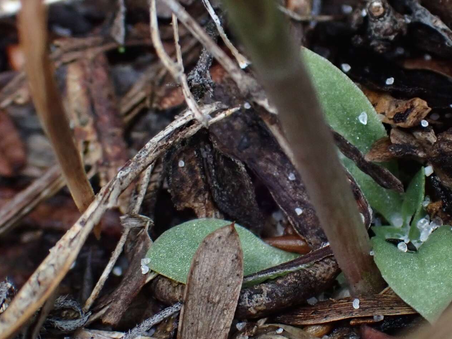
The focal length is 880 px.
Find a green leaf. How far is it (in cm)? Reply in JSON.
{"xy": [352, 127], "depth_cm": 7.0}
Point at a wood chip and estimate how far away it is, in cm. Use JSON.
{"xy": [210, 299], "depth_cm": 6.4}
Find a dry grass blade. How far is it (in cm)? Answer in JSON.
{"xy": [79, 237], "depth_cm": 6.0}
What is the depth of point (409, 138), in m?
0.068
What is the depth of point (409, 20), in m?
0.073
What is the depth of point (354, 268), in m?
0.062
